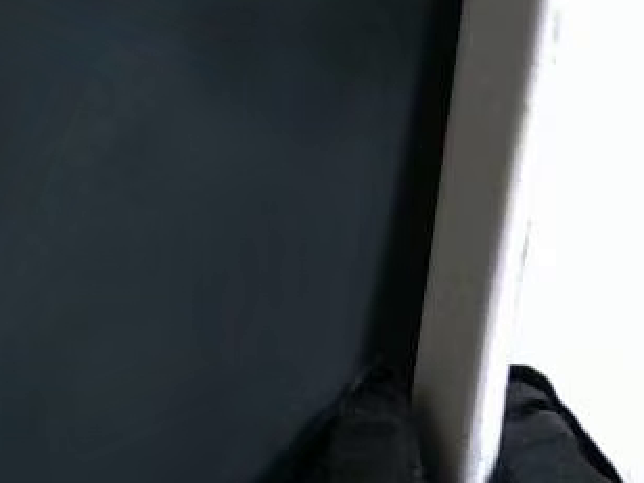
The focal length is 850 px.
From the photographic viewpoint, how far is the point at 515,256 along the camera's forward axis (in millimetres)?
79

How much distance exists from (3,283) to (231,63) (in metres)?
0.044

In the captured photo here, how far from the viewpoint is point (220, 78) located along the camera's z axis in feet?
0.400

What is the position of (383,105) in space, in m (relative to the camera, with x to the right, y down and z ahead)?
(0.009, -0.020, 0.129)

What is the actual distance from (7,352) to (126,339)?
0.043ft

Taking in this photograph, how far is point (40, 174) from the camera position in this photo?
103 mm

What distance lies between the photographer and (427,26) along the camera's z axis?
0.427ft

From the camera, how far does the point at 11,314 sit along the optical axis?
9.6 centimetres

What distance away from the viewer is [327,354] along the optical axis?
0.106 metres

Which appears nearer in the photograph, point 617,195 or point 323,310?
point 323,310

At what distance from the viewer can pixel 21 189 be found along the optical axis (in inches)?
3.99

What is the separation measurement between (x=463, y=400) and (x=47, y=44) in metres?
0.069

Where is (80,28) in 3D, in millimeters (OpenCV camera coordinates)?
(-31, -27, 111)

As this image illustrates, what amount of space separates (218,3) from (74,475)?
0.066 metres

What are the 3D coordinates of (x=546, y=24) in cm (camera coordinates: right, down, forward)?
(2.3, -2.2, 8.8)

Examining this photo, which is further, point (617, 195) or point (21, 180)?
point (617, 195)

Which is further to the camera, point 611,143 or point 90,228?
point 611,143

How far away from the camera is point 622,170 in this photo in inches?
6.19

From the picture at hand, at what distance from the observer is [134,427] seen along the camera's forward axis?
9.6 cm

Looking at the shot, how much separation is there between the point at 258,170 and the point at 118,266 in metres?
0.036

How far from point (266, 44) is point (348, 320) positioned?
0.042 metres
